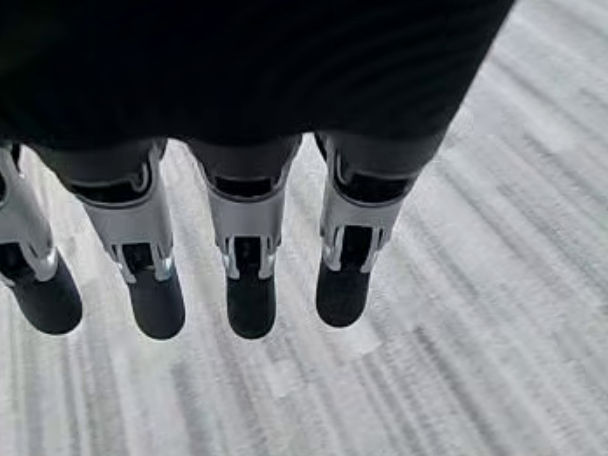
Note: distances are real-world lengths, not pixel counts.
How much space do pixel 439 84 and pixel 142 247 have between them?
0.269 feet

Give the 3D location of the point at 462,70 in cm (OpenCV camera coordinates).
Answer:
(1.9, -1.8, 6.9)

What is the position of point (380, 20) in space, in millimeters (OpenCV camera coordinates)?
(8, -21, 63)

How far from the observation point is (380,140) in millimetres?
79

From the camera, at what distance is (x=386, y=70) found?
0.07 m

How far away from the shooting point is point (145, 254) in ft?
0.43

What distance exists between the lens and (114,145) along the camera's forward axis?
0.237ft

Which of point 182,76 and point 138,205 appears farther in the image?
point 138,205

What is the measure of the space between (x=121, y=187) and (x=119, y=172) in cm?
1.3

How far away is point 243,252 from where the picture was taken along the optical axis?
0.435ft

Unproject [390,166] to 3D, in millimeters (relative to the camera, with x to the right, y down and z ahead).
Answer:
(13, -9, 88)

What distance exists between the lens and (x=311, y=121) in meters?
0.07

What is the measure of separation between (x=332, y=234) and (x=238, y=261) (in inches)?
1.00

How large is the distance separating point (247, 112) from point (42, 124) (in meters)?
0.02

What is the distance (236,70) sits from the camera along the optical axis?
6.4 cm

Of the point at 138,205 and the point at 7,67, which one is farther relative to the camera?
the point at 138,205

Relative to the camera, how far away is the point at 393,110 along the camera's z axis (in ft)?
0.24

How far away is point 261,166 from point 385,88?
0.03 m

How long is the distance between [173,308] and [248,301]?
2.1 centimetres

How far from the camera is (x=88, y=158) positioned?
0.08m
